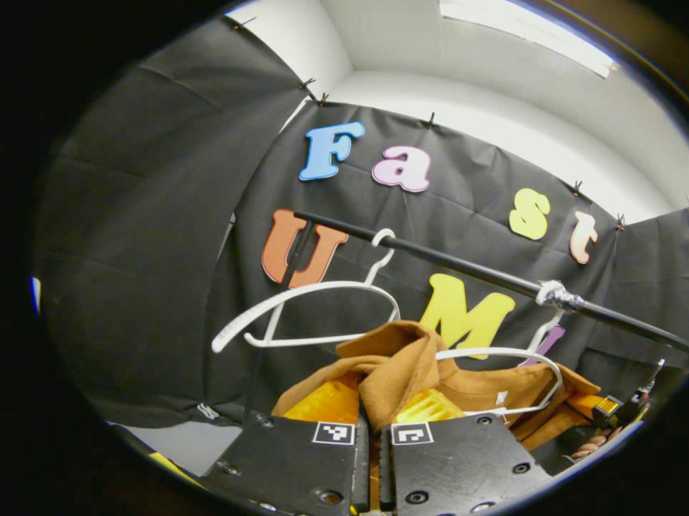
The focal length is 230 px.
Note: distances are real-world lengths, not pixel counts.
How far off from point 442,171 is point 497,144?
0.34 m

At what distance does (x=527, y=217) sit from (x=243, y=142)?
1.11 m

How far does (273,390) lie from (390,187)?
1.03 metres

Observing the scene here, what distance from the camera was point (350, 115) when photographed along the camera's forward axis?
0.86m

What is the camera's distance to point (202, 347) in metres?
0.76

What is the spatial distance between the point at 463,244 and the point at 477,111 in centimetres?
109.8

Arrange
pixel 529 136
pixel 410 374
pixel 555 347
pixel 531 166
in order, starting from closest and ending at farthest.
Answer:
1. pixel 410 374
2. pixel 555 347
3. pixel 531 166
4. pixel 529 136

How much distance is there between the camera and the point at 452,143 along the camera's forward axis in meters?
0.76

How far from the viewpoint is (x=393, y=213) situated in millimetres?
787

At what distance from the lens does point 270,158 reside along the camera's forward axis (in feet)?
2.78

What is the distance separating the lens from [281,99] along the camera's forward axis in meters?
0.76

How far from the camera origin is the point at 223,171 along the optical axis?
0.70 metres

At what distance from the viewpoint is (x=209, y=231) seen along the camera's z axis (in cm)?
73.2

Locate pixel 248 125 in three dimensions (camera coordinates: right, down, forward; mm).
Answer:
(-402, -580, 702)

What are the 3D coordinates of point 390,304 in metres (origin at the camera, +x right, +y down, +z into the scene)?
(0.145, 0.168, 0.718)

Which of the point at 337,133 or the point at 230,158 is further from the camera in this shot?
the point at 337,133

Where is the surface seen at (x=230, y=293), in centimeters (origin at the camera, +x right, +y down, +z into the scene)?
(-45.7, 15.3, 83.2)

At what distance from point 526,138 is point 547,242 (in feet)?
2.85

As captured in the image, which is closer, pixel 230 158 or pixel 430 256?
pixel 430 256

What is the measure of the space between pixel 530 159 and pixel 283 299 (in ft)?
3.62

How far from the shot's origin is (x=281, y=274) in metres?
0.78

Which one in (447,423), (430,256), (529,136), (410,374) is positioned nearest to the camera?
(447,423)

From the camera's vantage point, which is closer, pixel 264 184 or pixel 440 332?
pixel 440 332
